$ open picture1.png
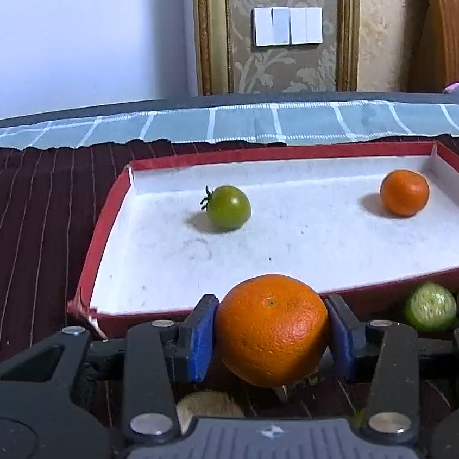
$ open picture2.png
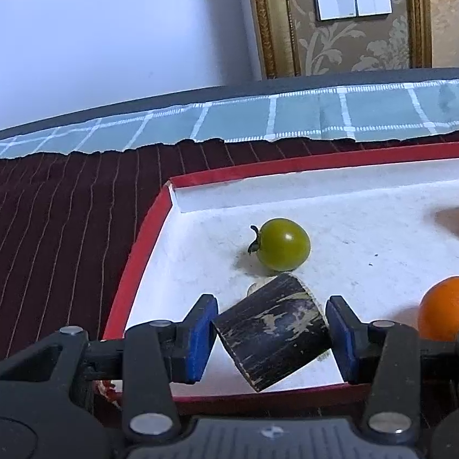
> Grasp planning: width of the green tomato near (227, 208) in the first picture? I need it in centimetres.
Close to 3.6 centimetres.
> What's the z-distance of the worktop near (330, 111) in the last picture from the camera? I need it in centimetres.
The camera is 48.3 centimetres from the worktop near (330, 111) in the last picture.
